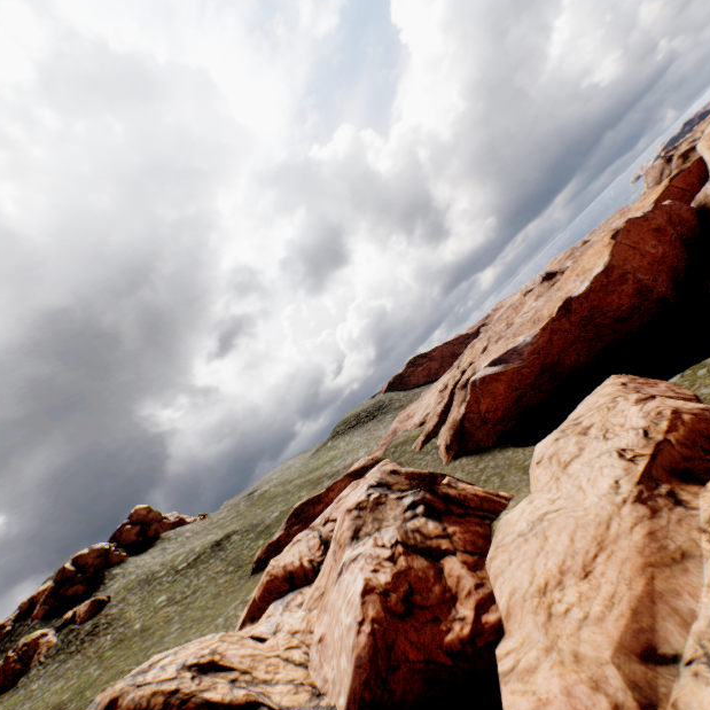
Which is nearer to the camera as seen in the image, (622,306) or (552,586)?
(552,586)

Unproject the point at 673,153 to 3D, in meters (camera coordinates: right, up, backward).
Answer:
(59.65, 37.58, -68.96)

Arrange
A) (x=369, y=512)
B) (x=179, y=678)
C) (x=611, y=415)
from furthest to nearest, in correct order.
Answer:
(x=369, y=512) → (x=611, y=415) → (x=179, y=678)

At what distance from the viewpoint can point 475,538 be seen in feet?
58.2

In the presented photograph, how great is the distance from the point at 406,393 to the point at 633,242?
47.5 meters

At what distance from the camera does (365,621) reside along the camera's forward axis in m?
13.6

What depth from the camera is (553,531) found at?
47.8 ft

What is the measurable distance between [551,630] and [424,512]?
26.0 feet

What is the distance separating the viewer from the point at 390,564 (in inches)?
646

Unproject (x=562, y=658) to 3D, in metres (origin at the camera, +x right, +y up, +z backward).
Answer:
(6.09, -8.93, -10.69)

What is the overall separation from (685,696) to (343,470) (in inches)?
1700

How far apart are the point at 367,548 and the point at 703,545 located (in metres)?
12.5

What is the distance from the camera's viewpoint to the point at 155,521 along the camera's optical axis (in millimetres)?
64007

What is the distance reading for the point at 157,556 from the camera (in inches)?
2142

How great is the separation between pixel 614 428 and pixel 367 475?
25.3 metres

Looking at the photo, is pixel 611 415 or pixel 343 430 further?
pixel 343 430

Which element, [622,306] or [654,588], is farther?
[622,306]

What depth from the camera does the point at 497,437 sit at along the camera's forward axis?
3224 centimetres

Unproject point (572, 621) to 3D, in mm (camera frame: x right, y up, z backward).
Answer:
(6759, -8274, -11324)

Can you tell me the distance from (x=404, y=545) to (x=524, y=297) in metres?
54.7

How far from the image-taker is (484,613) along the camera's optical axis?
13998 millimetres

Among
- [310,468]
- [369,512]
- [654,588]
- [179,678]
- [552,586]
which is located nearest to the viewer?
[654,588]

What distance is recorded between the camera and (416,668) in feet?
41.9
